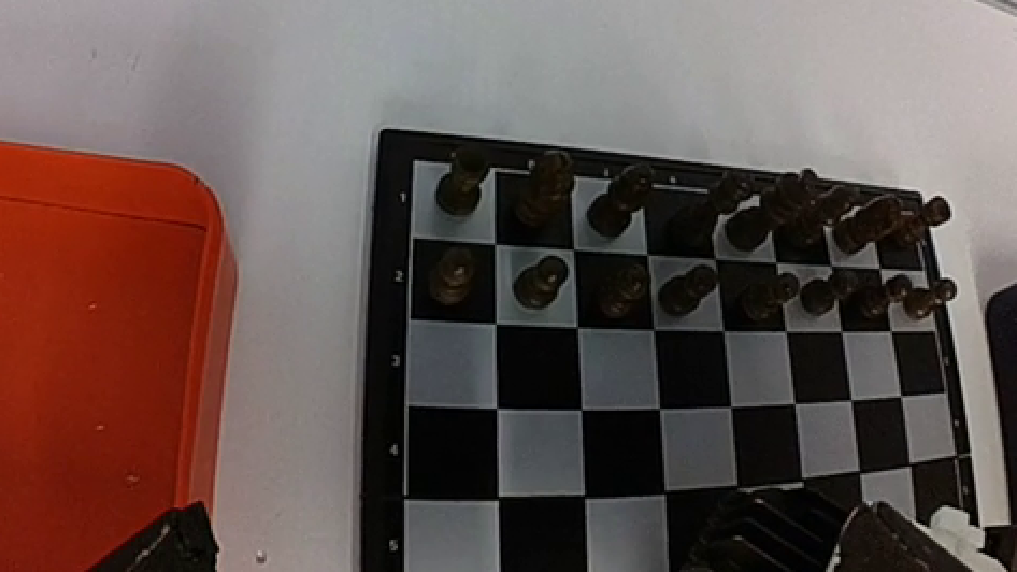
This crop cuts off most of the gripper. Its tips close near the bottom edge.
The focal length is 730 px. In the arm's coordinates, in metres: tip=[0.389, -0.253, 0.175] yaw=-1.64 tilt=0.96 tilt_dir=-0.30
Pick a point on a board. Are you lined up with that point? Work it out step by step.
Board: at (551, 450)
Spot straight below the gripper: (385, 545)
Gap right in the image ≈ 0.057 m
Gap up in the image ≈ 0.036 m
Image right, in the arm's axes = (cos(yaw), sin(yaw)) = (cos(-1.64), sin(-1.64)) = (-0.069, -0.998)
Image up, in the arm's axes = (-sin(yaw), cos(yaw)) = (0.998, -0.069)
Move = gap right × image right + gap up × image up = 0.057 × (-0.069, -0.998) + 0.036 × (0.998, -0.069) = (0.032, -0.059) m
Goal = tip + move = (0.389, -0.253) + (0.032, -0.059) = (0.421, -0.312) m
Length of the move = √(0.032² + (-0.059)²) = 0.067 m
Lined up (within 0.02 m)? 0.067 ≥ 0.02, so no
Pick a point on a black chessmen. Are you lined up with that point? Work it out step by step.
Black chessmen: at (613, 209)
Spot straight below the gripper: (385, 545)
Gap right in the image ≈ 0.078 m
Gap up in the image ≈ 0.128 m
Image right, in the arm's axes = (cos(yaw), sin(yaw)) = (cos(-1.64), sin(-1.64)) = (-0.069, -0.998)
Image up, in the arm's axes = (-sin(yaw), cos(yaw)) = (0.998, -0.069)
Move = gap right × image right + gap up × image up = 0.078 × (-0.069, -0.998) + 0.128 × (0.998, -0.069) = (0.122, -0.087) m
Goal = tip + move = (0.389, -0.253) + (0.122, -0.087) = (0.511, -0.340) m
Length of the move = √(0.122² + (-0.087)²) = 0.150 m
Lined up (within 0.02 m)? 0.150 ≥ 0.02, so no
